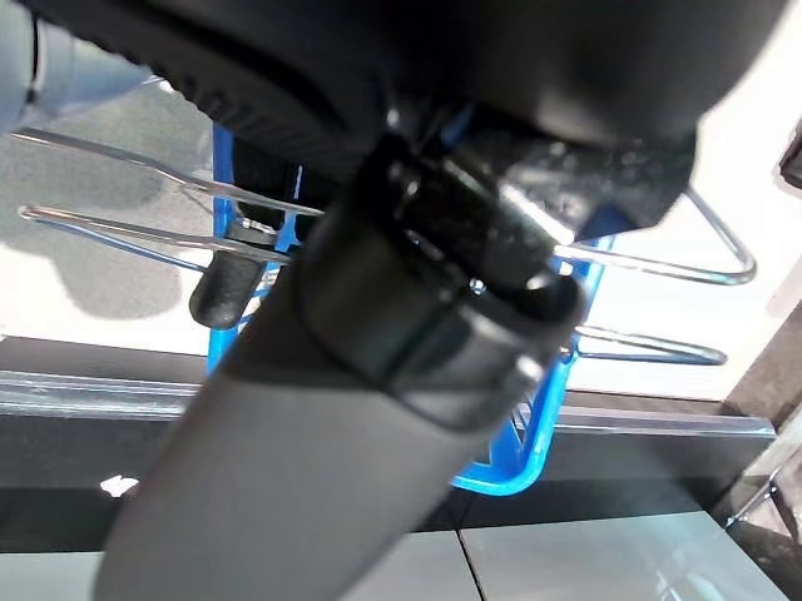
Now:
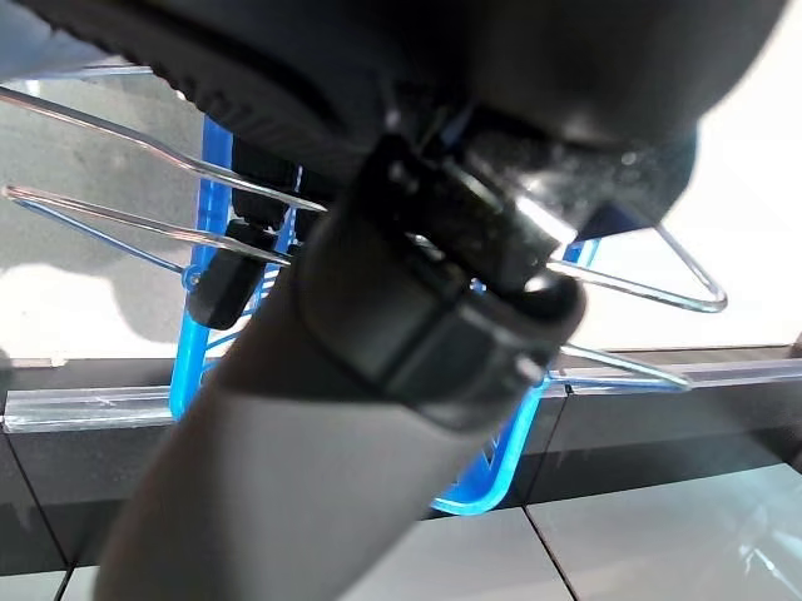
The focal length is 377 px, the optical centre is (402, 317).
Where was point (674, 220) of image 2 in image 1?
[629, 276]
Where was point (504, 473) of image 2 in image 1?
hidden
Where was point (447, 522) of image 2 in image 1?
hidden
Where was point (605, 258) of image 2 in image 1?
hidden
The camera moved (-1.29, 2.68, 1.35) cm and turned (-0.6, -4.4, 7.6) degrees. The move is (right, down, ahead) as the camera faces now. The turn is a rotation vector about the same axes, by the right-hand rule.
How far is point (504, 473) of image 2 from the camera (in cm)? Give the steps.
Match in image 1: hidden, so can't triangulate
Depth by eye ≈ 28.1 cm
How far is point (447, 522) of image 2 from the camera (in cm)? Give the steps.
Match in image 1: hidden, so can't triangulate
Depth by eye ≈ 68.7 cm
